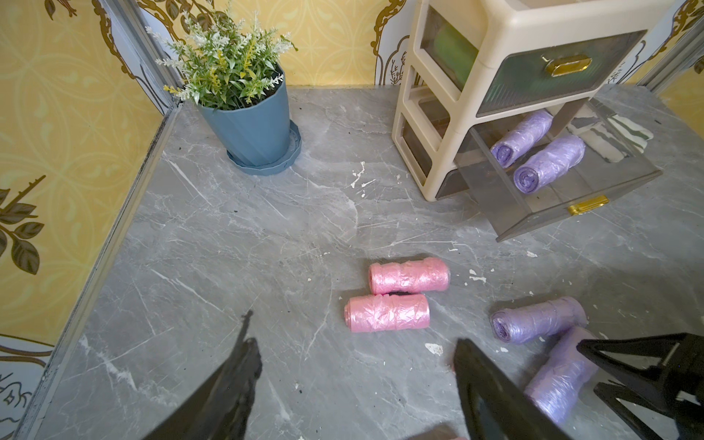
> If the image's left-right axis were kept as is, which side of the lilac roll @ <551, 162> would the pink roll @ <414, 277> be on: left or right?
left
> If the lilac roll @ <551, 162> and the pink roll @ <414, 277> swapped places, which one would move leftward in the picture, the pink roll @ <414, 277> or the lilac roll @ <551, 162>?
the lilac roll
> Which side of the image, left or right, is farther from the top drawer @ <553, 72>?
left
